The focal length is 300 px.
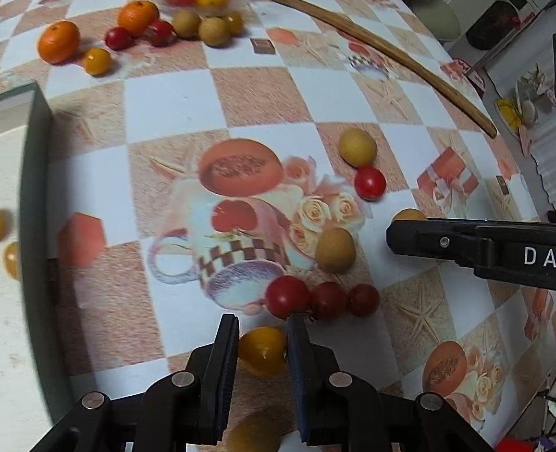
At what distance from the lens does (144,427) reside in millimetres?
52

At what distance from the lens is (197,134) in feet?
0.585

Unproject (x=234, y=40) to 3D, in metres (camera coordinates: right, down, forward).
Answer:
(-0.036, -0.165, 0.223)

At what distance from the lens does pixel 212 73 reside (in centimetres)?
20.1

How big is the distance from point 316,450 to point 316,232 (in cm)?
13.2

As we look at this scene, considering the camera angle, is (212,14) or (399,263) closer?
(399,263)

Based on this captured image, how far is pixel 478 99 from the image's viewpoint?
1.119 ft

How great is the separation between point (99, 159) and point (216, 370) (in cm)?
14.4

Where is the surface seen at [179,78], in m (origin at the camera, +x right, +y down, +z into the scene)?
(-0.071, -0.110, 0.191)

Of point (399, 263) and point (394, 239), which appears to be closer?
point (394, 239)

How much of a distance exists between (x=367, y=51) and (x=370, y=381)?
0.315 metres

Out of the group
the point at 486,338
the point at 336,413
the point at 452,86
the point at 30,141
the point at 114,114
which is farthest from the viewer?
the point at 452,86

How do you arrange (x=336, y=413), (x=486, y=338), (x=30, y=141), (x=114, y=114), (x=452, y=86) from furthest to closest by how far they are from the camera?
(x=452, y=86) → (x=486, y=338) → (x=114, y=114) → (x=30, y=141) → (x=336, y=413)

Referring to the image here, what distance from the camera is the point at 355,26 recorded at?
278 mm

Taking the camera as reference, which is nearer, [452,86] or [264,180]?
[264,180]

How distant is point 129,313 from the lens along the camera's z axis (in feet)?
0.433

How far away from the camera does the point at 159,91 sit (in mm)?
182

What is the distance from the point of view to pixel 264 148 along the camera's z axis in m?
0.189

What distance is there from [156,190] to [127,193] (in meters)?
0.018

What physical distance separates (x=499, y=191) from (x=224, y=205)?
0.310m

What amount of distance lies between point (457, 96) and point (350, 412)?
1.238 ft

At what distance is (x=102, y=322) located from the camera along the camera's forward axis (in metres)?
0.126

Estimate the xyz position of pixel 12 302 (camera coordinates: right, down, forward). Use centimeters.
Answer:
(-14.2, 3.8, 10.7)
